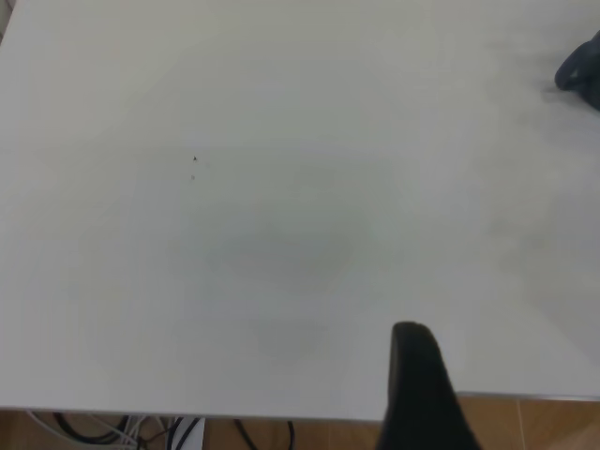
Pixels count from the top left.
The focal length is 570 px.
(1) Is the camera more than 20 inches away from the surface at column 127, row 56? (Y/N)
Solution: Y
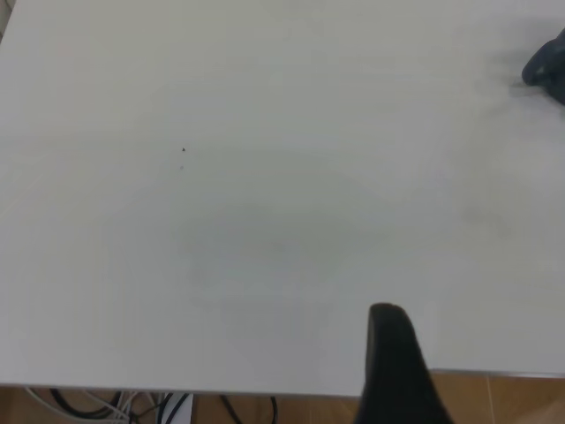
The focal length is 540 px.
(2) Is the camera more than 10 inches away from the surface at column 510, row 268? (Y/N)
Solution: Y
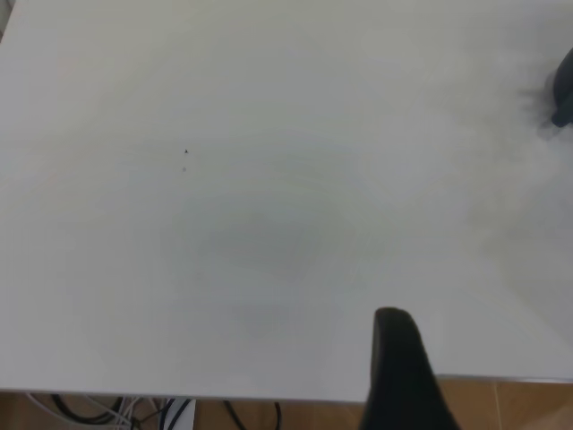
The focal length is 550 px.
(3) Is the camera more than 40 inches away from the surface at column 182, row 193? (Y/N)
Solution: N
